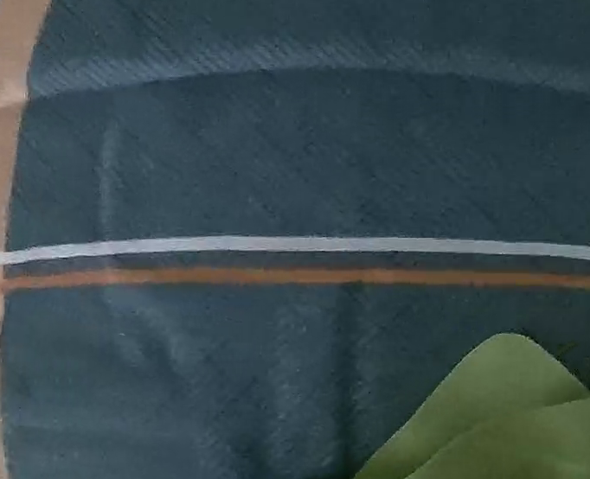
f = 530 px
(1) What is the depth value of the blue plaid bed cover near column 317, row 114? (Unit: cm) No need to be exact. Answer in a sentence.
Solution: The camera is separated from the blue plaid bed cover near column 317, row 114 by 12 centimeters.
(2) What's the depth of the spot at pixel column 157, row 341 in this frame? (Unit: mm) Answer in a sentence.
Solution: From the viewpoint of this photo, the spot at pixel column 157, row 341 is 122 millimeters away.
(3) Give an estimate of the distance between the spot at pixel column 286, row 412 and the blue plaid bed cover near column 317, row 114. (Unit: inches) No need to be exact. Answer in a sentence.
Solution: The blue plaid bed cover near column 317, row 114 lies at a distance from the spot at pixel column 286, row 412 of about 3 inches.
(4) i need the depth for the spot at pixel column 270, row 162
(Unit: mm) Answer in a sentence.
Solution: The spot at pixel column 270, row 162 sits 123 millimeters from the camera.
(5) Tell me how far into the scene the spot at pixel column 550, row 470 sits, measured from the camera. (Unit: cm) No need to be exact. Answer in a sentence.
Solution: From the lens, the spot at pixel column 550, row 470 is about 10 centimeters away.
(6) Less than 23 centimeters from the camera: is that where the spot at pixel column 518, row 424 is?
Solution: Yes.
